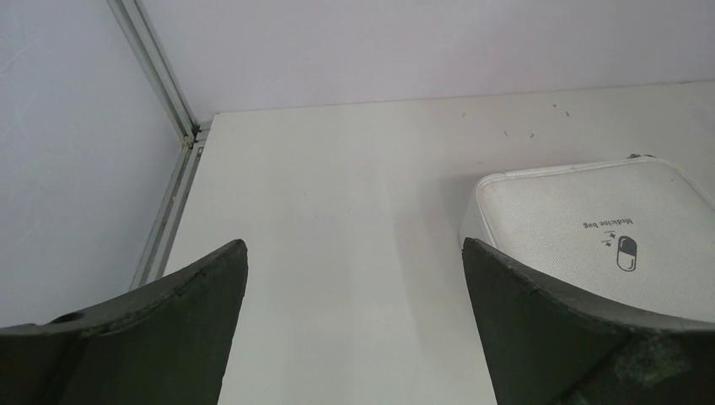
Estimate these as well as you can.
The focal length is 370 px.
The distance between the lens and pixel <319, 162> is 57.6 cm.
The distance between the lens and pixel <475, 79> is 65.4 cm.
Given pixel <684, 44> and pixel <426, 265>, the farther one from the lens is pixel <684, 44>.
The Euclidean distance from pixel <254, 360> to pixel <475, 24> measures 57.6 cm.
A straight line from pixel <475, 79> to pixel <426, 265> would be 38.4 cm long.
Of pixel <289, 191> and pixel <254, 360>, the one in front from the camera's view is pixel <254, 360>.
From the viewpoint of this photo, pixel <475, 24> is 57.8 cm away.
